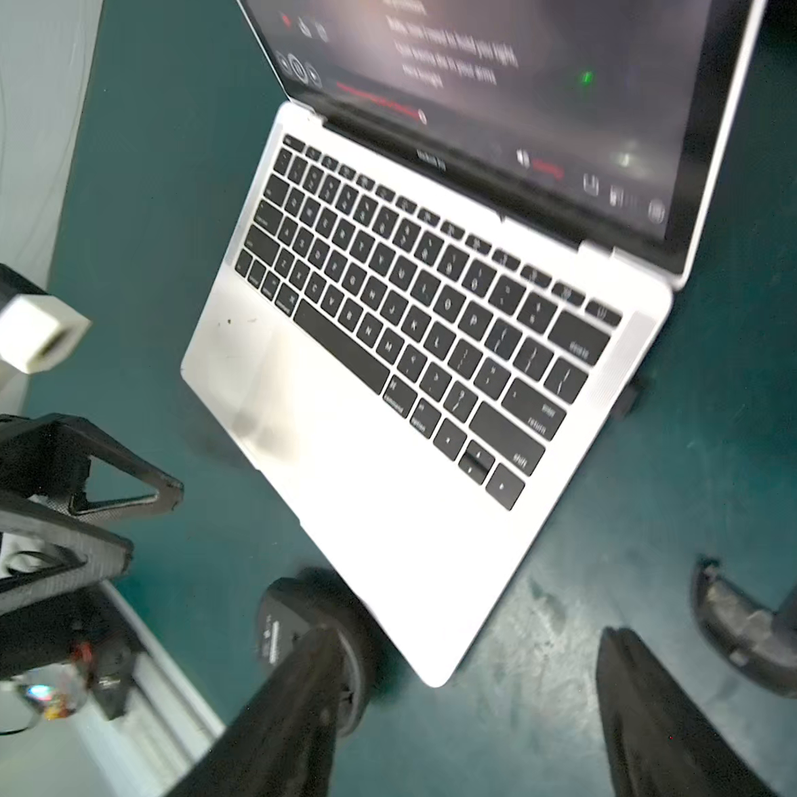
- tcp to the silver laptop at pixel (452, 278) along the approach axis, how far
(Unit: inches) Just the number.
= 7.5
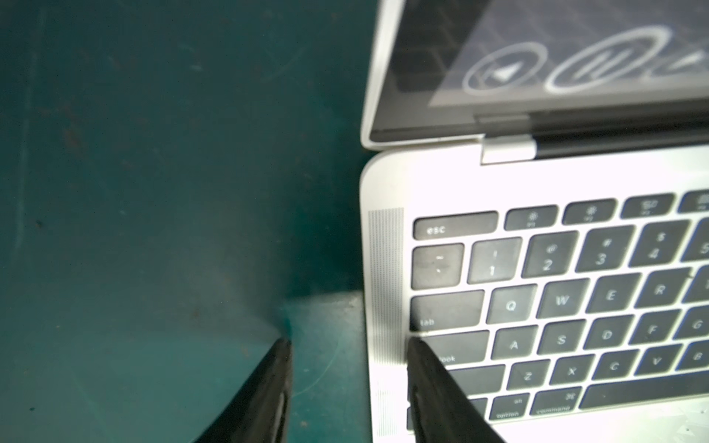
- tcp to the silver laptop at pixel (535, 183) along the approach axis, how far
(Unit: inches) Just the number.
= 0.3
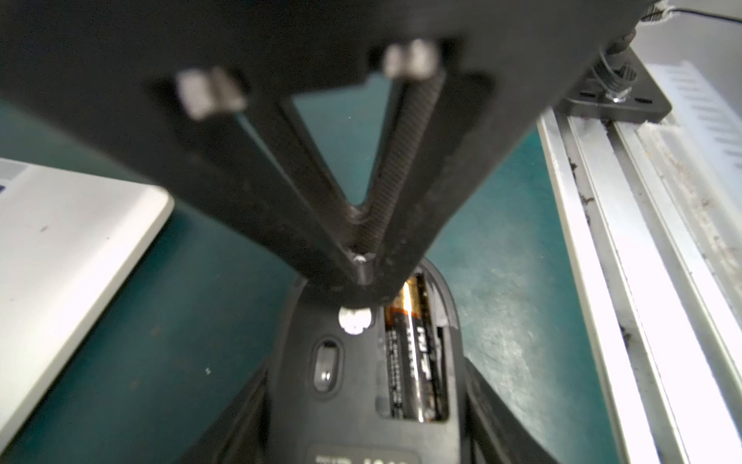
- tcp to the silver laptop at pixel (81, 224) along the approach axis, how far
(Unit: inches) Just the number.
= 1.9
